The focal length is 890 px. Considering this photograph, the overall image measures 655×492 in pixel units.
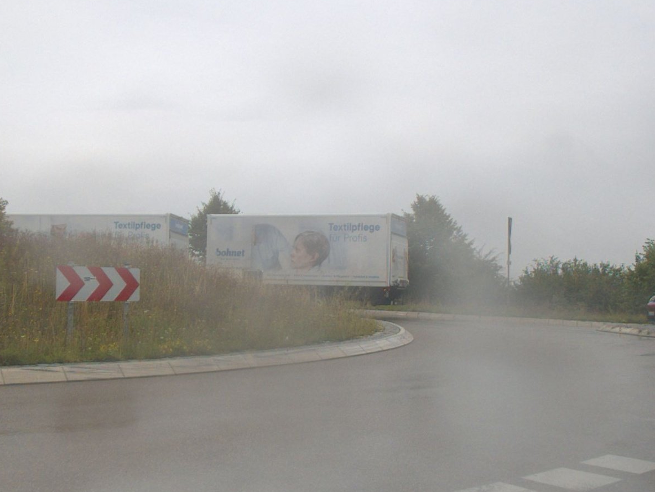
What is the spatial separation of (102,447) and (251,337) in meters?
7.52

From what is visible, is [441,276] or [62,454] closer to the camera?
[62,454]

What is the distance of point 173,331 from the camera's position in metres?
13.8

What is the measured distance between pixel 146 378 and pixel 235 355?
2.34 meters

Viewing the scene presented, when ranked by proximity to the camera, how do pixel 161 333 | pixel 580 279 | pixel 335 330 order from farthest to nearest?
1. pixel 580 279
2. pixel 335 330
3. pixel 161 333

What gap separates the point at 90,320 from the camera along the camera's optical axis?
13457 mm

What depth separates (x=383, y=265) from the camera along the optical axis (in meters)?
32.3

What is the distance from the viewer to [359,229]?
107ft

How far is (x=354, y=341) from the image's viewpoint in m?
16.6

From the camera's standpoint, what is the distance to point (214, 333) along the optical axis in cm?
1493

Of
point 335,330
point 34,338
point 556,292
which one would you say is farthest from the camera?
point 556,292

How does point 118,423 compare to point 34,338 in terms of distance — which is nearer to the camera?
point 118,423

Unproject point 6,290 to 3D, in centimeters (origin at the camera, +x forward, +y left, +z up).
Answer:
(1297, 475, -62)

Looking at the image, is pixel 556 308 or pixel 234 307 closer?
pixel 234 307

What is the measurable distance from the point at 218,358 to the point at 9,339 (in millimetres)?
2949

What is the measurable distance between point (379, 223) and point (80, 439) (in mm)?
25267

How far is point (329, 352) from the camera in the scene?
14757mm

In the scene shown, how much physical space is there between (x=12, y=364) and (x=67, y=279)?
2.04 metres

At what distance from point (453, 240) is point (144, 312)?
30.0m

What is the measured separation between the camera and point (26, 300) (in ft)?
45.0

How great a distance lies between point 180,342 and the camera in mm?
13582

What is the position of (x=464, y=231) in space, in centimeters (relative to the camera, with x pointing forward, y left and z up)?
(4408, -666, 67)

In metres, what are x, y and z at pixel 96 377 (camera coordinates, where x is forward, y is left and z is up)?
(11.18, 2.93, -1.59)
